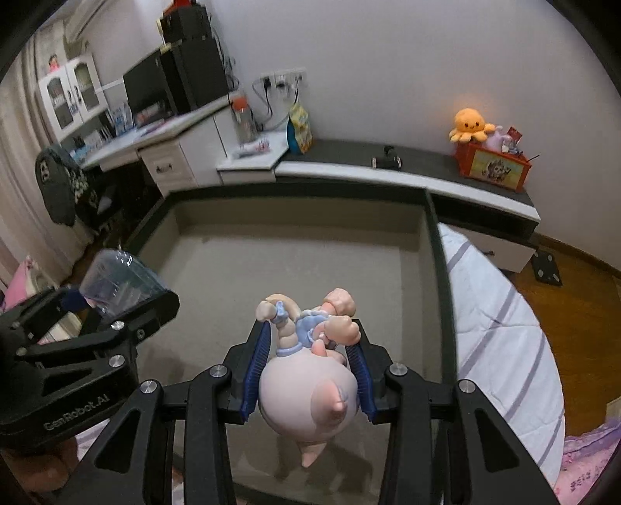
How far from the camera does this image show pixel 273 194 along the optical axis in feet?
0.73

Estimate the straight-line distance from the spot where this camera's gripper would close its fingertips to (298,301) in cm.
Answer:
6.6

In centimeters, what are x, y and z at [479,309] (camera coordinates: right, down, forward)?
(14.7, 3.6, 16.1)

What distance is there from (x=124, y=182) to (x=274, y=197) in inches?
67.29

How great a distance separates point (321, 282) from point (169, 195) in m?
0.20

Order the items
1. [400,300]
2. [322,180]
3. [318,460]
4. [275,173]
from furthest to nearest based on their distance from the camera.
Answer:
[275,173] > [322,180] > [400,300] > [318,460]

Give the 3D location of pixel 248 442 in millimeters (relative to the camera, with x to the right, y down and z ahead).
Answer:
(-39, 119, 127)

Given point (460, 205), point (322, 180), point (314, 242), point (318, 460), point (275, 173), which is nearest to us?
point (318, 460)

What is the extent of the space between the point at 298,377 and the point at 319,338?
2.4 centimetres

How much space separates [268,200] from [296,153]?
93.5 centimetres

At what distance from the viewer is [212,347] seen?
0.18m

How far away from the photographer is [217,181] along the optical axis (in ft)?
3.47

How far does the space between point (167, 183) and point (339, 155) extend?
2.674 feet

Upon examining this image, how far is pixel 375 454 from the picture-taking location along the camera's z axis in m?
0.11

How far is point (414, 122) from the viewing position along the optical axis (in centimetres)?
88.4

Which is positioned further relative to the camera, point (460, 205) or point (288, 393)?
point (460, 205)

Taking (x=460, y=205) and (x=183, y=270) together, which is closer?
(x=183, y=270)

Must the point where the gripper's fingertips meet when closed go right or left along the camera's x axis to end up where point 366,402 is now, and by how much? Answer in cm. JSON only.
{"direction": "right", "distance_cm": 1.9}

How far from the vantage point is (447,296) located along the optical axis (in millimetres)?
123

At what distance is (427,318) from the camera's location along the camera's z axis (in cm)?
15.4

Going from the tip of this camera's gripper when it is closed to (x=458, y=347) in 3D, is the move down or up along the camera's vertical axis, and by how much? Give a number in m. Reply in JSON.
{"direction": "down", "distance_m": 0.025}

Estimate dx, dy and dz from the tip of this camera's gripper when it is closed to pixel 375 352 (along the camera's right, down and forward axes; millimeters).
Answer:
(26, -2, -42)

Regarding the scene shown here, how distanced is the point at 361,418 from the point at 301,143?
110.8 cm

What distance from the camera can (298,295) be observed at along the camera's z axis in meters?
0.20

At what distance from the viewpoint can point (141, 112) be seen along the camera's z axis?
1040 mm

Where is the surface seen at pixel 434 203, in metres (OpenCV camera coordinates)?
(0.491, -0.240, 0.799)

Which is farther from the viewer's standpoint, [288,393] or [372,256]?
[372,256]
